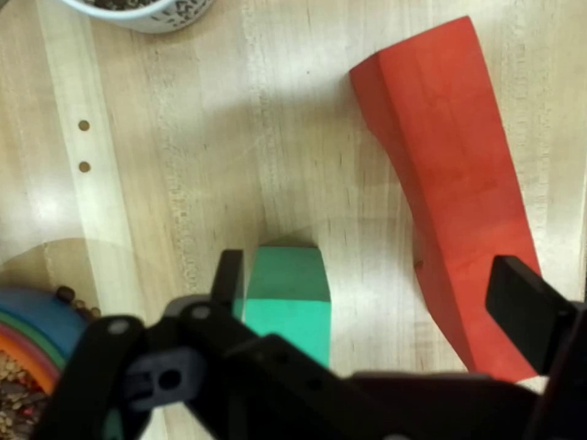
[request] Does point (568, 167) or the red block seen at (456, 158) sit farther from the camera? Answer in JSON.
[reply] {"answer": "point (568, 167)"}
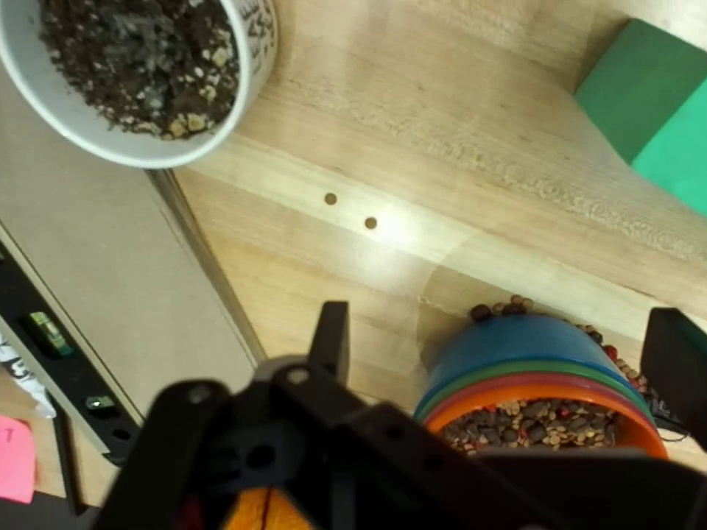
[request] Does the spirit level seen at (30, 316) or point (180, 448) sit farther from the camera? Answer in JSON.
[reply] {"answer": "spirit level seen at (30, 316)"}
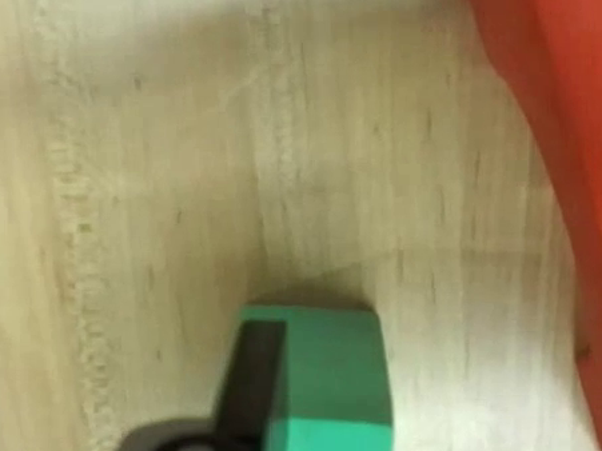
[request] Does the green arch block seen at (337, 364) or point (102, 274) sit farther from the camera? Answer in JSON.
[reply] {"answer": "point (102, 274)"}
